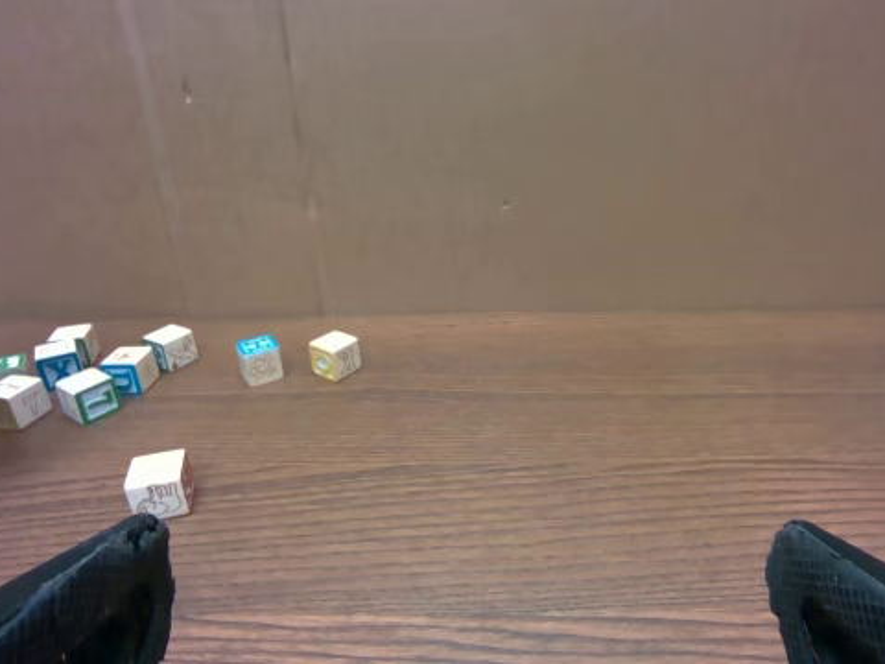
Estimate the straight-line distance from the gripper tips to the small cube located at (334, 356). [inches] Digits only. 16.8
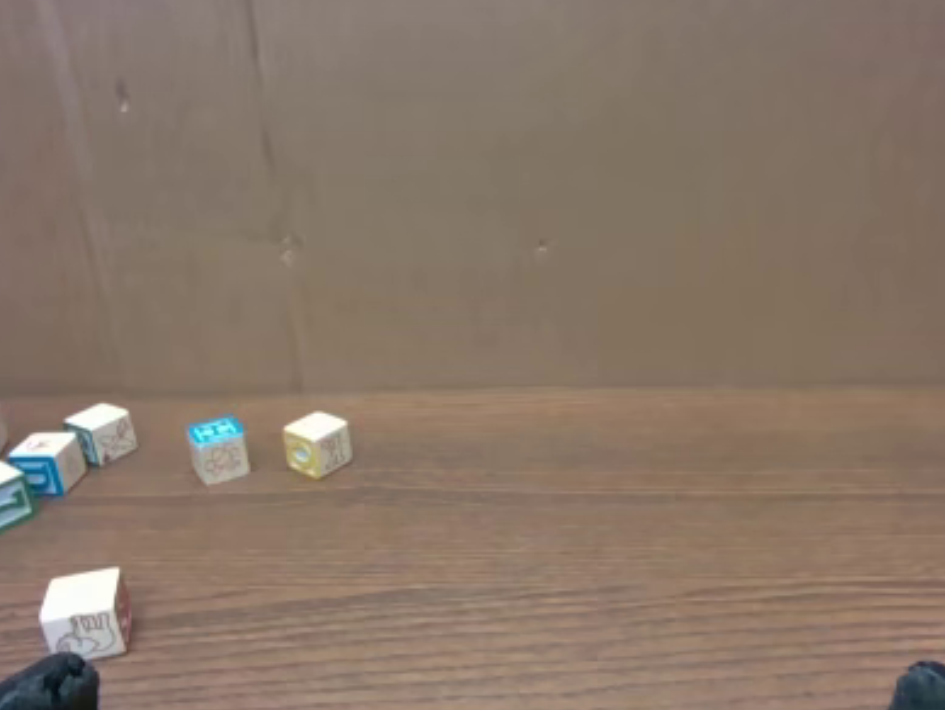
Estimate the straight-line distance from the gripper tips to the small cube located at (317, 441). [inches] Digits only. 16.7
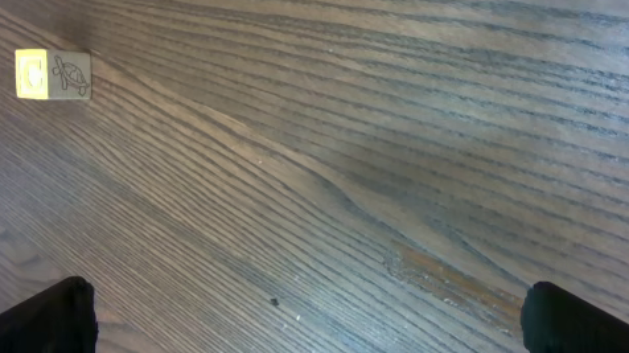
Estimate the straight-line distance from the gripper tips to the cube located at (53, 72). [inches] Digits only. 9.4
